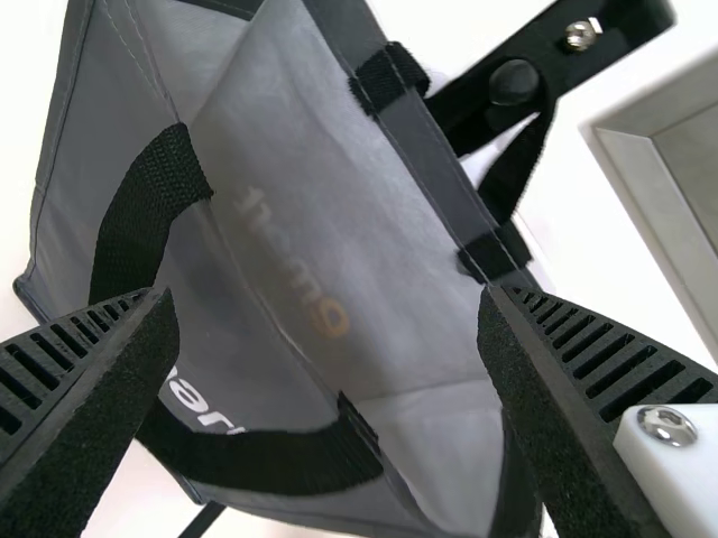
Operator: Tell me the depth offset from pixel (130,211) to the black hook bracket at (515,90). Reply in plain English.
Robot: By about 5.9 centimetres.
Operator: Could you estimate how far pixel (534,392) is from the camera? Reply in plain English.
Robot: Around 8.2 centimetres.
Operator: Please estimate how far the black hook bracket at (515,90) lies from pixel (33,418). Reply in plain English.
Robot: They're about 22.9 centimetres apart.
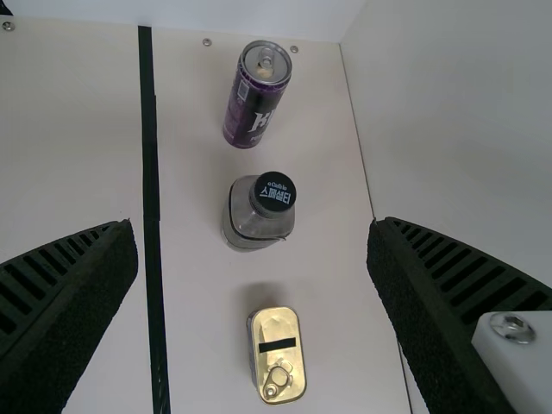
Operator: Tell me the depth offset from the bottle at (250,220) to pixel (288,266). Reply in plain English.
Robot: By about 13.2 centimetres.
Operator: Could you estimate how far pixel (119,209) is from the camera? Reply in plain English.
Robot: Around 41.5 centimetres.
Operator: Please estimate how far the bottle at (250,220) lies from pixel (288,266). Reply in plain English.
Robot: They're about 15.3 centimetres apart.
